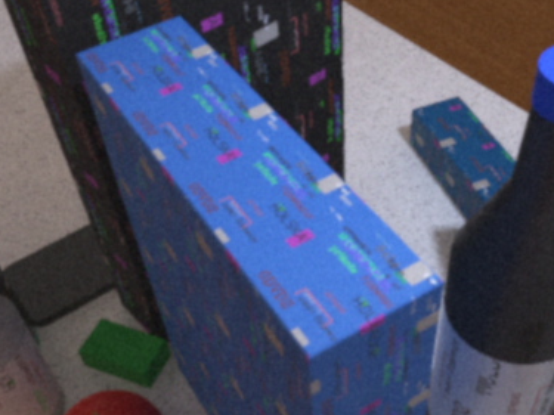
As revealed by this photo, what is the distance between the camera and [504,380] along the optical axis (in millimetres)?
382

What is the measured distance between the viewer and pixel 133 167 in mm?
361

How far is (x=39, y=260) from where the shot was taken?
25.14 inches

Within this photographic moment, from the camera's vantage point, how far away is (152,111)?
13.00 inches

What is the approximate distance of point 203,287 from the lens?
1.111 ft

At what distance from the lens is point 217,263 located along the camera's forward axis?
0.292 meters

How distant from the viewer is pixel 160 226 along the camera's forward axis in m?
0.367

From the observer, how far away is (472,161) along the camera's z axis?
2.081ft
